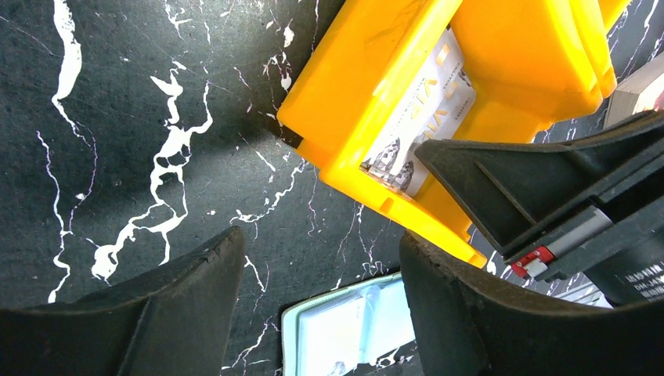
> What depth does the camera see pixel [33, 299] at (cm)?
approximately 16.2 centimeters
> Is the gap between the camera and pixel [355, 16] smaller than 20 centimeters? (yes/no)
yes
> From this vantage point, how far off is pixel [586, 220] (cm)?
approximately 15.8 centimeters
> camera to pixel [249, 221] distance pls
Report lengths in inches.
approximately 8.0 inches
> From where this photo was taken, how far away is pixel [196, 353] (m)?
approximately 0.093 meters
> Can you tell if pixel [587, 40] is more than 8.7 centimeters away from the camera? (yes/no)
yes
